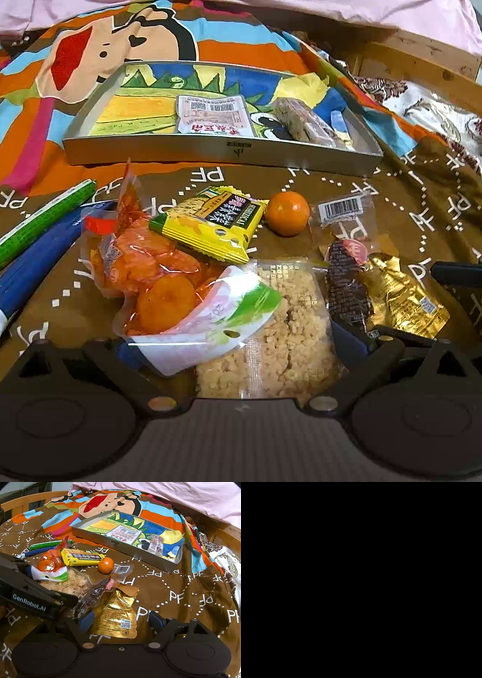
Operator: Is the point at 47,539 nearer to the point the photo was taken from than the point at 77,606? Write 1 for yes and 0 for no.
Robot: 0
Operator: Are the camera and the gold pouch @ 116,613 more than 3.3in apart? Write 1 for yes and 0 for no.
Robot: 1
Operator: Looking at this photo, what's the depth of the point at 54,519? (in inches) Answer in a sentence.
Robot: The estimated depth of the point at 54,519 from the camera is 13.1in.
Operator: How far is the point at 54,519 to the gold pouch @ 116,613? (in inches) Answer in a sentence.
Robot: The Euclidean distance from the point at 54,519 to the gold pouch @ 116,613 measures 17.3in.
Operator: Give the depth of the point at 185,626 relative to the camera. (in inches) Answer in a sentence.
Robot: As far as I can tell, the point at 185,626 is 3.0in from the camera.
